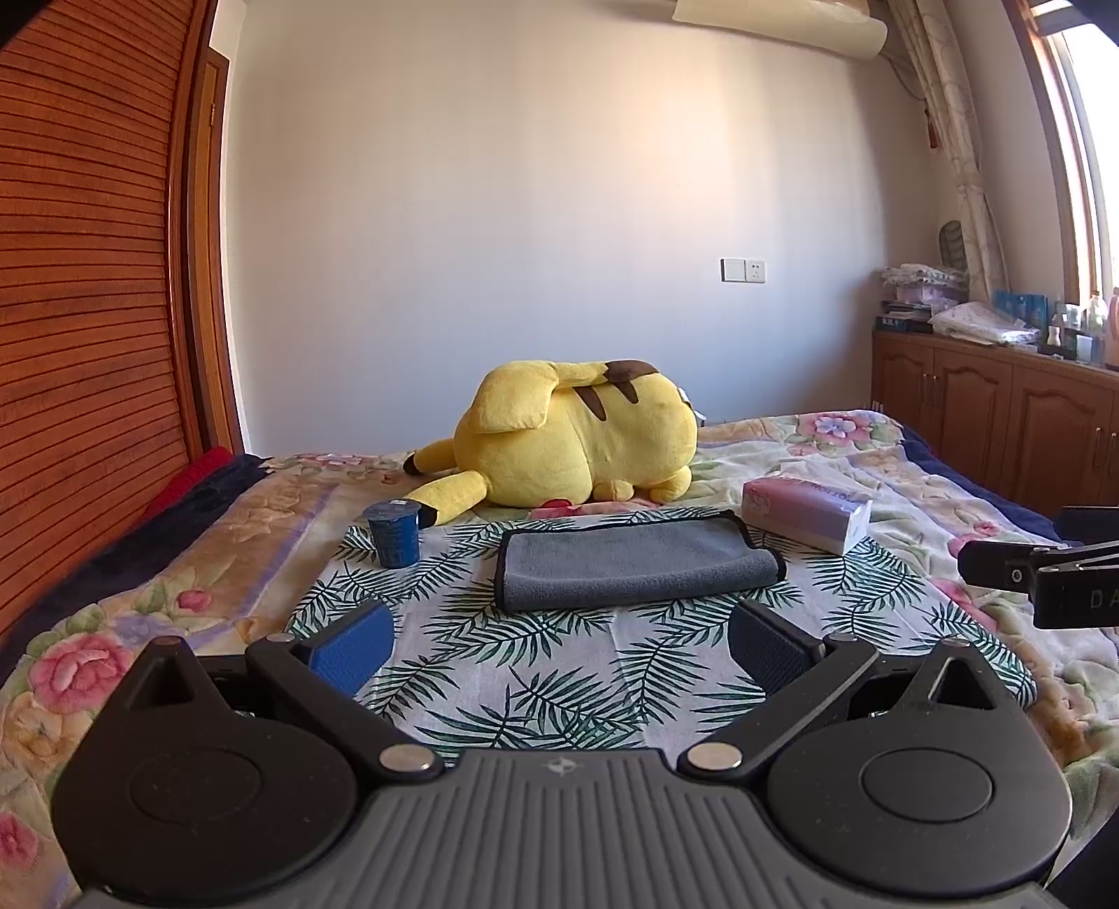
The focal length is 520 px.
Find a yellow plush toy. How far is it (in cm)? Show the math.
Position in the image: (542, 433)
Edge pixels: (542, 361), (555, 499)
Size in the image = √((555 - 542)² + (499 - 361)²) = 139 px
True size ≈ 20.8 cm
Depth = focal length · true size / size in the image = 520 · 20.8 / 139 = 77.8 cm
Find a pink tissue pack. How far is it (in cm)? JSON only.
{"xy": [817, 516], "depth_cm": 54.6}
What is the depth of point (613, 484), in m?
0.781
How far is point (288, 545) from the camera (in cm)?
61.7
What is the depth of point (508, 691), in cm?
36.5
